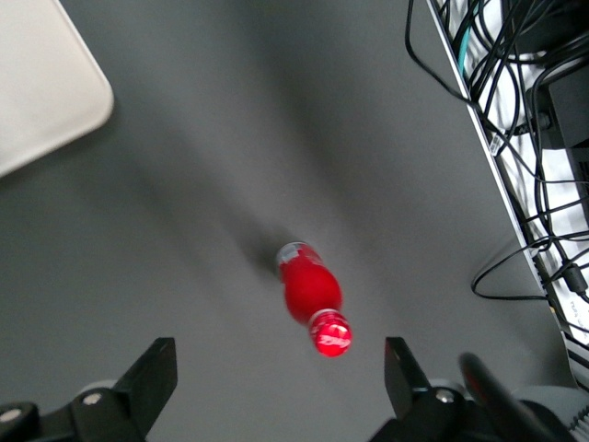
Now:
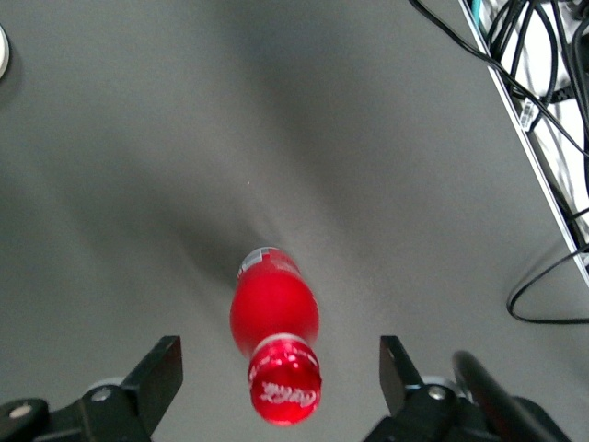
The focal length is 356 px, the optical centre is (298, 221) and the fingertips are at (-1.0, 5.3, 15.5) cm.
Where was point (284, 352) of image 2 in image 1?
[330, 319]
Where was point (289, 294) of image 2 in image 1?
[324, 282]
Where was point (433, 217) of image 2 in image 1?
[420, 221]
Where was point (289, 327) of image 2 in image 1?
[328, 304]
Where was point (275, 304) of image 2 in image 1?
[317, 290]
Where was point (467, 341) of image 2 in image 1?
[441, 311]
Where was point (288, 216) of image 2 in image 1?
[313, 220]
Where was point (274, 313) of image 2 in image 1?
[317, 296]
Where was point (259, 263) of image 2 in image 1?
[298, 258]
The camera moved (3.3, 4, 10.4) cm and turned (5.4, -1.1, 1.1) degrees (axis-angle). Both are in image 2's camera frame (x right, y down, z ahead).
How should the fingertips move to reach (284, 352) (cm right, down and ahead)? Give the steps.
Same point in image 1: (330, 319)
Lens distortion: small
With the camera's turn undone = (330, 319) rotated by (-5.4, 1.1, -1.1) degrees = (340, 356)
Parallax in x = 340 - 284 = 56 px
Pixels from centre = 340 - 298 = 42 px
Depth = (focal length * move right - pixels from centre * move ahead) / parallax = (356 * 3.3 - 42 * 10.4) / 56 = (1174.8 - 436.8) / 56 = 738 / 56 = 13.2 cm
Right of the camera = (x - centre x) * depth / focal length = (284 - 298) * 13.2 / 356 = -0.5 cm
Down from the camera = (y - centre y) * depth / focal length = (352 - 221) * 13.2 / 356 = 4.9 cm
From the fingertips = (right, down, depth) - fingertips = (-0.5, 4.9, 13.2) - (-1.0, 5.3, 15.5) = (0.5, -0.4, -2.3) cm
Between the fingers? yes
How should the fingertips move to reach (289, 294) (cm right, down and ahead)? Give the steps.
Same point in image 1: (324, 282)
Lens distortion: small
With the camera's turn undone = (324, 282) rotated by (-5.4, 1.1, -1.1) degrees = (333, 317)
Parallax in x = 333 - 289 = 44 px
Pixels from centre = 333 - 298 = 35 px
Depth = (focal length * move right - pixels from centre * move ahead) / parallax = (356 * 3.3 - 35 * 10.4) / 44 = (1174.8 - 364) / 44 = 810.8 / 44 = 18.4 cm
Right of the camera = (x - centre x) * depth / focal length = (289 - 298) * 18.4 / 356 = -0.5 cm
Down from the camera = (y - centre y) * depth / focal length = (294 - 221) * 18.4 / 356 = 3.8 cm
From the fingertips = (right, down, depth) - fingertips = (-0.5, 3.8, 18.4) - (-1.0, 5.3, 15.5) = (0.5, -1.5, 2.9) cm
Between the fingers? no
